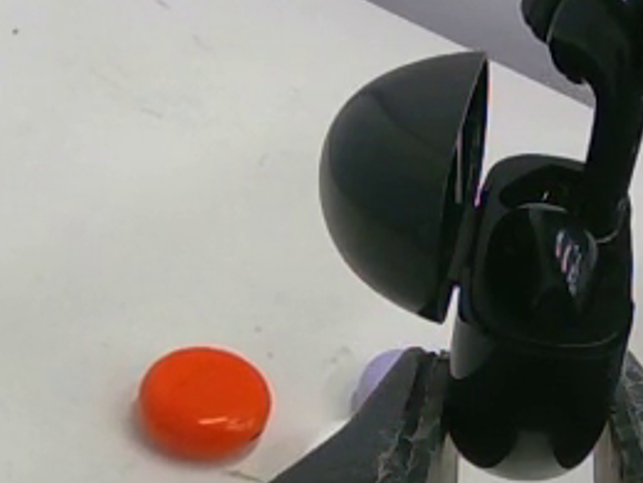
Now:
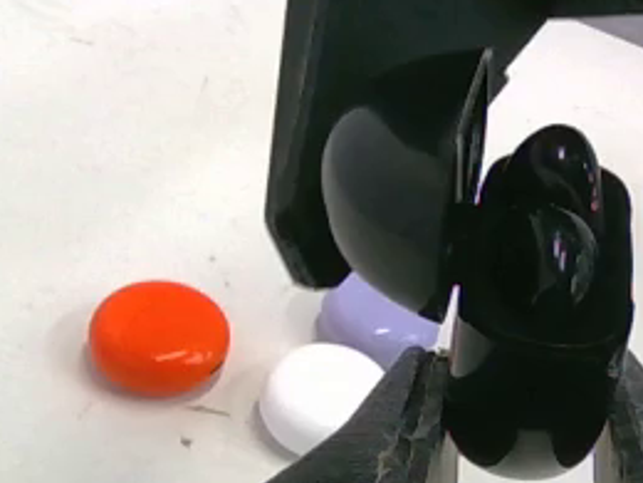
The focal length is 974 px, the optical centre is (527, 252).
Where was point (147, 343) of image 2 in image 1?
[192, 406]
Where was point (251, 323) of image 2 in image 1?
[291, 394]
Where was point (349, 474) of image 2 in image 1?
on the gripper
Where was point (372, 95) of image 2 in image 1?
moved
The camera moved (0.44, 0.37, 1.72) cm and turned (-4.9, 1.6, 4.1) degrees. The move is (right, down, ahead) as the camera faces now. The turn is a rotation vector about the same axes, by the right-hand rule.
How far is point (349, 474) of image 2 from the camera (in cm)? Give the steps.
In image 1: it moves with the camera, so can't triangulate
Estimated depth ≈ 9.3 cm
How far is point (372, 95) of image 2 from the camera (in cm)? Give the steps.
In image 1: it moved, so can't triangulate
Estimated depth ≈ 11.3 cm
